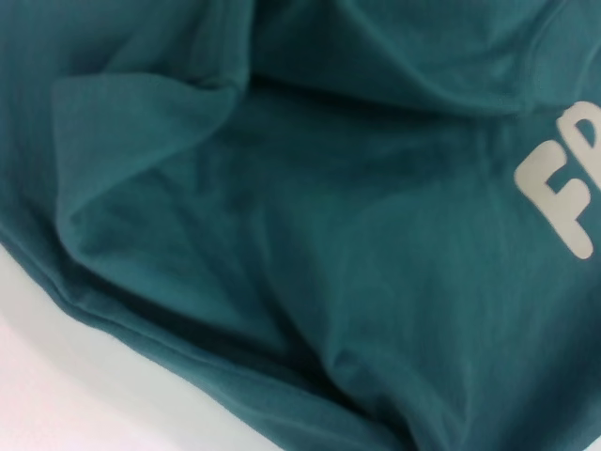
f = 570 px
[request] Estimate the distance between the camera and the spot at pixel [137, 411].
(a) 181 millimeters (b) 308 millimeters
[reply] (a) 181 millimeters
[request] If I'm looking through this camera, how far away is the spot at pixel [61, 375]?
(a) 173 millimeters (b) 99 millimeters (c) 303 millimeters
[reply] (a) 173 millimeters
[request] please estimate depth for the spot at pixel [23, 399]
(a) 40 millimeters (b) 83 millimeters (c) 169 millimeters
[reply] (c) 169 millimeters
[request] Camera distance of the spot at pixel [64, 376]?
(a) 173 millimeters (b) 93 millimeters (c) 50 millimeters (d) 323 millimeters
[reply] (a) 173 millimeters
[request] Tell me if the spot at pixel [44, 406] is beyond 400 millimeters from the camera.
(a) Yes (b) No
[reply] (b) No
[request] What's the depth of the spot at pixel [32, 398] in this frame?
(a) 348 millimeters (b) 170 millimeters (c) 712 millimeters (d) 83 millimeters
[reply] (b) 170 millimeters
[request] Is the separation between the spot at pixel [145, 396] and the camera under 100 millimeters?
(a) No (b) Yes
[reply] (a) No
